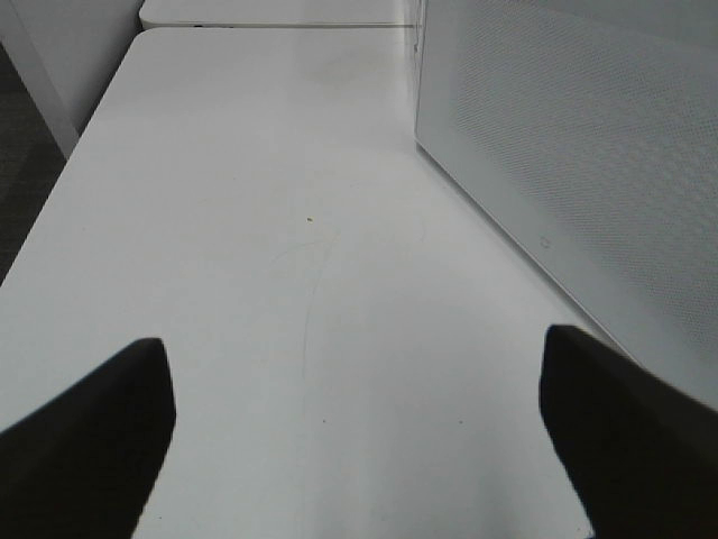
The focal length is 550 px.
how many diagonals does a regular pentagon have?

a regular pentagon has five diagonals.

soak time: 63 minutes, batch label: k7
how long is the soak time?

63 minutes

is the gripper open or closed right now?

it's open

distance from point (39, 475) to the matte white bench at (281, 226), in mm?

418 mm

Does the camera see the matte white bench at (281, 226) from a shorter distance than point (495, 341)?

Nope

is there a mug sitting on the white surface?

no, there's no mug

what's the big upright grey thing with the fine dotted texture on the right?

it looks like a grey panel or divider.

